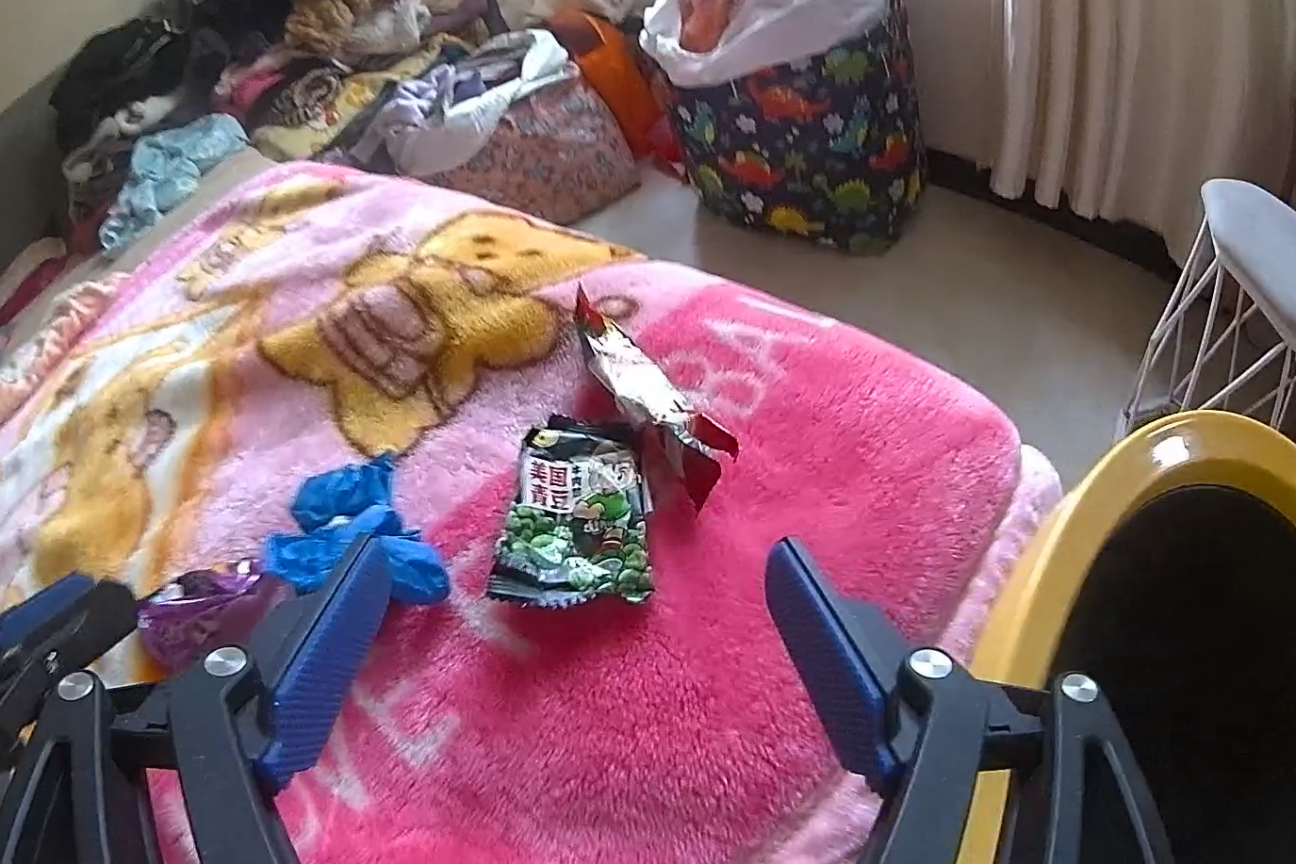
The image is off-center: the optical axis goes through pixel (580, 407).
Input: Give the 3D coordinates of the green snack packet relative to the camera origin, in metres, with the axis convention x right, y down, z forward.
Output: -0.002, 0.043, 0.192
Input: Camera-frame coordinates of the dinosaur-print hamper (x right, y down, z forward), in metres?
Output: 0.402, -0.432, 0.893
